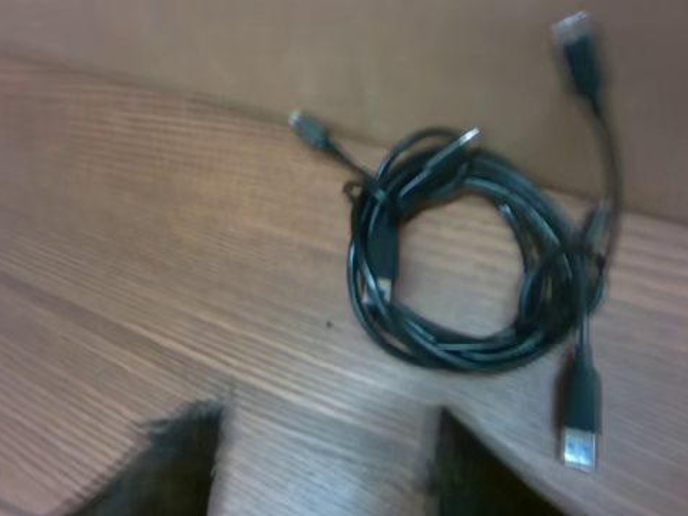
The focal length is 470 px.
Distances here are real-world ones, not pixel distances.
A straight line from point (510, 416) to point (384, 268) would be 3.5 inches long.
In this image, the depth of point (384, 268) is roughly 8.5 inches.
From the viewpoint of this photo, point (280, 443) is 8.9 inches away.
